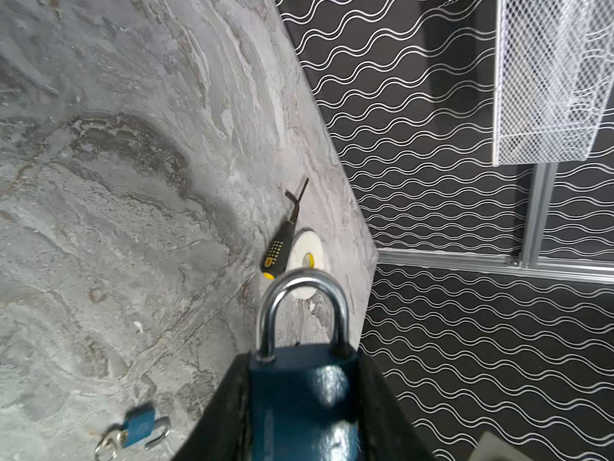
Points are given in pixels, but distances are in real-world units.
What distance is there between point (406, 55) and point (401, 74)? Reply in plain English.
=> A string stretched from point (406, 55) to point (401, 74) would measure 3.2 centimeters.
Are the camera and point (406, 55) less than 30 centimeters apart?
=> No
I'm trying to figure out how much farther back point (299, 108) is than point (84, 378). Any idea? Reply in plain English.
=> Taking point (84, 378) as the reference, point (299, 108) is farther away by 25.7 centimeters.
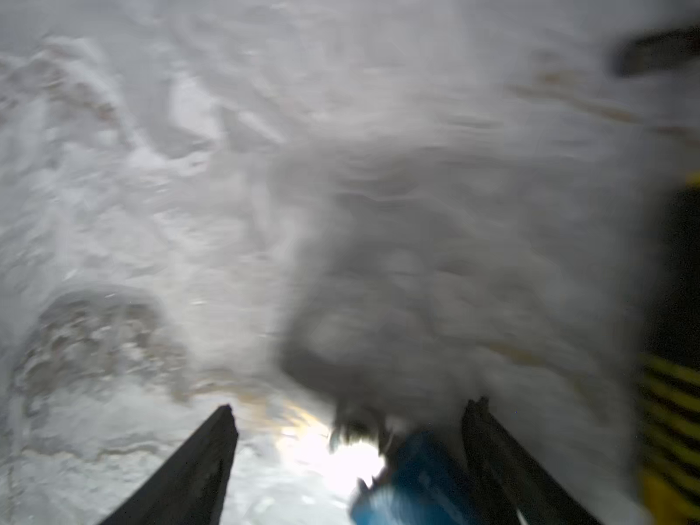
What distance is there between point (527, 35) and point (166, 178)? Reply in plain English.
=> A string stretched from point (527, 35) to point (166, 178) would measure 14.6 centimeters.
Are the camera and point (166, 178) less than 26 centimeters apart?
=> Yes
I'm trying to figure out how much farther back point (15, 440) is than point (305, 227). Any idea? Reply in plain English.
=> Taking point (305, 227) as the reference, point (15, 440) is farther away by 4.8 centimeters.
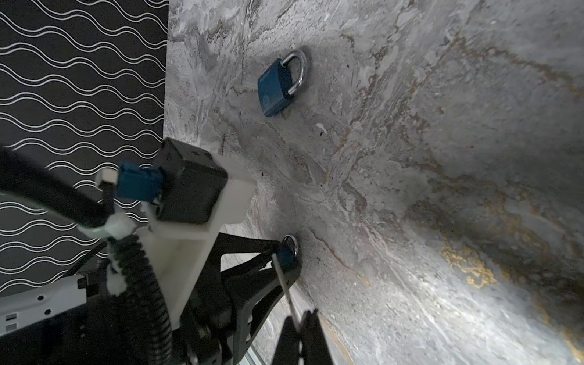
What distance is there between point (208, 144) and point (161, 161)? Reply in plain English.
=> A string stretched from point (208, 144) to point (161, 161) would measure 26.2 centimeters.
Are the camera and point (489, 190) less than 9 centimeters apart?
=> No
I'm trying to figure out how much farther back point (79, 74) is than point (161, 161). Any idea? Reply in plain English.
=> Taking point (161, 161) as the reference, point (79, 74) is farther away by 40.7 centimeters.
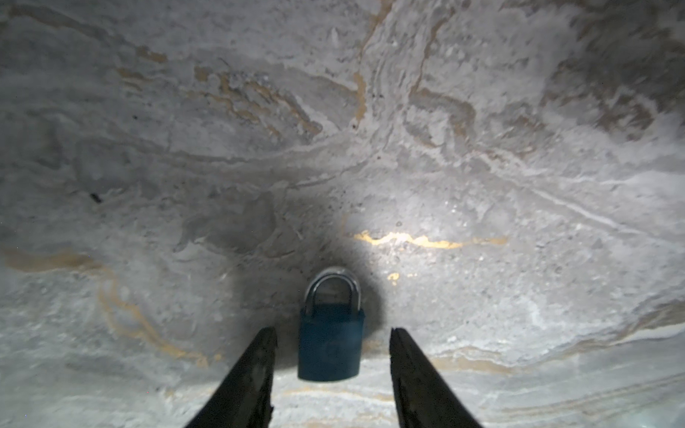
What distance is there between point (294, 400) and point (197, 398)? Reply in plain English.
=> A string stretched from point (294, 400) to point (197, 398) would measure 3.9 centimeters.
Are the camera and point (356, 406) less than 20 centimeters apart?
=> Yes
